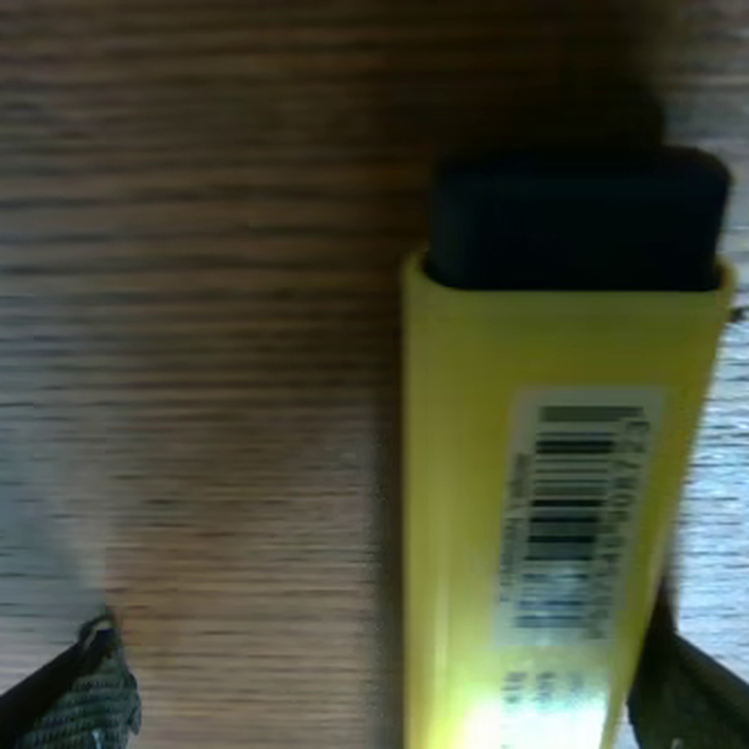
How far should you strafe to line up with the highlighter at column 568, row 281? right by 1.5 centimeters
